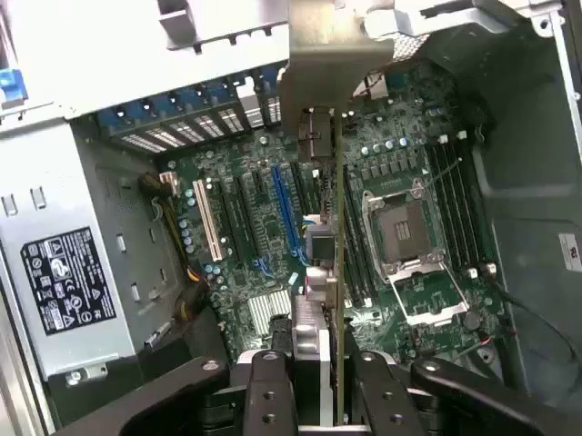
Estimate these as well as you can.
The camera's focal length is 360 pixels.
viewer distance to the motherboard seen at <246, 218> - 15 in
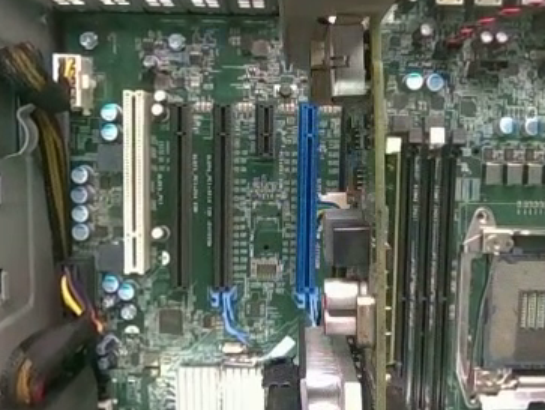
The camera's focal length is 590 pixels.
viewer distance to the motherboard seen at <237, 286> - 12 in
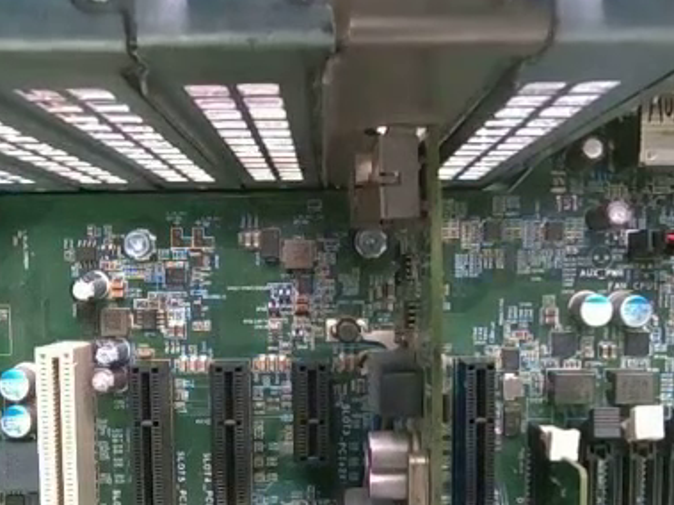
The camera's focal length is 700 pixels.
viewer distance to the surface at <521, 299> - 7 in
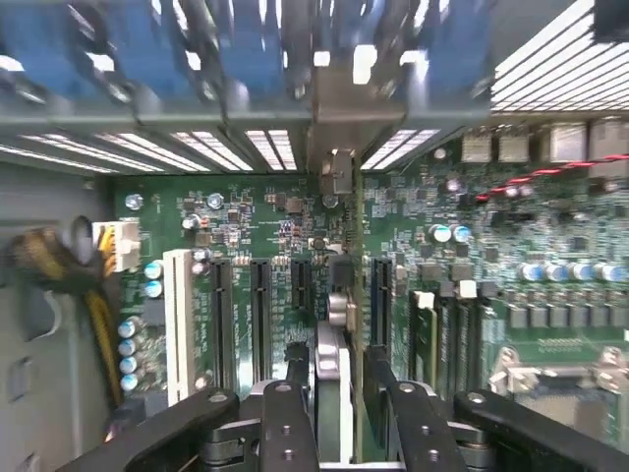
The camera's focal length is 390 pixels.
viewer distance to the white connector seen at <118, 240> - 7 in
